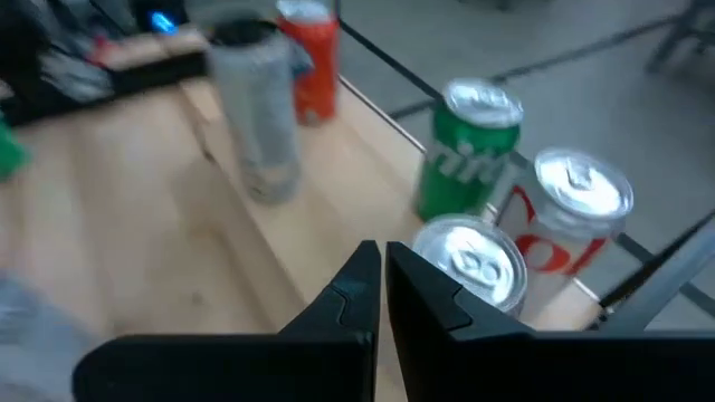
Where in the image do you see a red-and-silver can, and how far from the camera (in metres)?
(570, 225), 0.198 metres

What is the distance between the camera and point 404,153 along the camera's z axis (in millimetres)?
405

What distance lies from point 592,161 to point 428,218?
5.53 inches

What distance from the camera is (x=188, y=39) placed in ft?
2.19

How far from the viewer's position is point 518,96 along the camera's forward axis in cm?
205.9

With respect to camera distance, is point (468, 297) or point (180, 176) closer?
point (468, 297)

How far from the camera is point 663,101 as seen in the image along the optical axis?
6.729ft

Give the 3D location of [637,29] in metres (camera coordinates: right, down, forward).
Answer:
(2.096, -1.256, 2.675)

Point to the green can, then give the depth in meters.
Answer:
[475,146], 0.251 meters

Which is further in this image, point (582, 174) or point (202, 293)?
point (202, 293)

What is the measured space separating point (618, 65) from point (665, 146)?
82.1cm

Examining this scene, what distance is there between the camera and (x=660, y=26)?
270.1 centimetres

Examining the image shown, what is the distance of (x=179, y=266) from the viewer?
35.6 cm

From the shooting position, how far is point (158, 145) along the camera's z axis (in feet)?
1.55

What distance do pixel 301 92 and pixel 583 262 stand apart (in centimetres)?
30.9

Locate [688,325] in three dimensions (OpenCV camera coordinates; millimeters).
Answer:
(1090, 418, 1178)

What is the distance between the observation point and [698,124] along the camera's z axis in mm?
1903

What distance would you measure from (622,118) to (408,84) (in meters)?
1.17

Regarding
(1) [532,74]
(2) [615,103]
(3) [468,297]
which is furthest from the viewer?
(1) [532,74]
